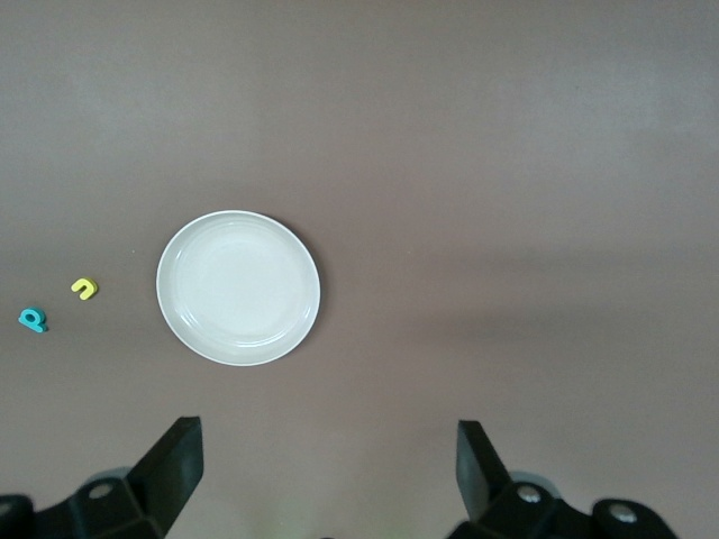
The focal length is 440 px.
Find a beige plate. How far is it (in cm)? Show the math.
Position in the image: (238, 288)
Opposite edges: (156, 288), (319, 288)
Apparent size = 319 - 156 = 163 px
Physical size ~ 19.9 cm
Depth = focal length * physical size / apparent size = 440 * 19.9 / 163 = 53.7 cm
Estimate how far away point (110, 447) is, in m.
0.609
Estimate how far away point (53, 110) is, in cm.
49.8
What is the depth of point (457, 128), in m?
0.517
